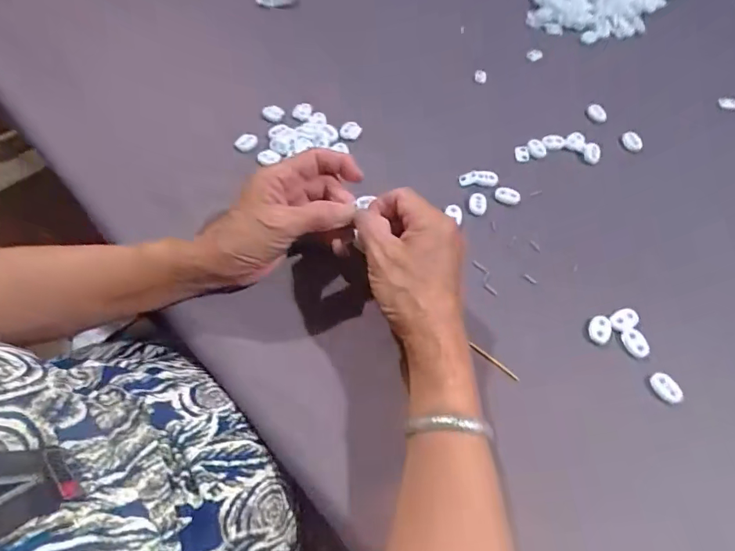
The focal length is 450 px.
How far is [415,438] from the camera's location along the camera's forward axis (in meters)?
0.26

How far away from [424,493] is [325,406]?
94 millimetres

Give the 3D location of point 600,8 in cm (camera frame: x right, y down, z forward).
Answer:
(29.4, -33.8, 57.1)

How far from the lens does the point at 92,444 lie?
23.6 centimetres

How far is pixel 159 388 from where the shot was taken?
32.0 cm

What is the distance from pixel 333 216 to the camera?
341mm

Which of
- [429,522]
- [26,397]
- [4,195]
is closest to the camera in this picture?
[26,397]

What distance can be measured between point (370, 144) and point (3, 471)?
0.55 meters

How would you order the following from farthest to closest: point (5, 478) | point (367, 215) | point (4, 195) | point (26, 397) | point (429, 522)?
point (4, 195)
point (367, 215)
point (429, 522)
point (26, 397)
point (5, 478)

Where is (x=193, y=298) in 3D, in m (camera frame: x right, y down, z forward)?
(-0.141, 0.019, 0.365)

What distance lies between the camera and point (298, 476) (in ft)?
1.03

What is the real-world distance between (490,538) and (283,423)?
0.15 meters

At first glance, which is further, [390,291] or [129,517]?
[390,291]

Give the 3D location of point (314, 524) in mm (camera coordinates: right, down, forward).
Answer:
(-43, 199, 362)

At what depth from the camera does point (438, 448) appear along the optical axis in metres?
0.26

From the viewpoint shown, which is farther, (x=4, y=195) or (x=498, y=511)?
(x=4, y=195)

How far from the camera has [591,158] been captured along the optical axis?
1.462 ft

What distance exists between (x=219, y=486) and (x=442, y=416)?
0.492 feet

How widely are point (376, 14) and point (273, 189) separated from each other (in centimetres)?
13.6

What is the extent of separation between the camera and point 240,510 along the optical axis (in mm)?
289

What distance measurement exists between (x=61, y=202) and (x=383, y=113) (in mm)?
523

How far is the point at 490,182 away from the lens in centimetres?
43.0
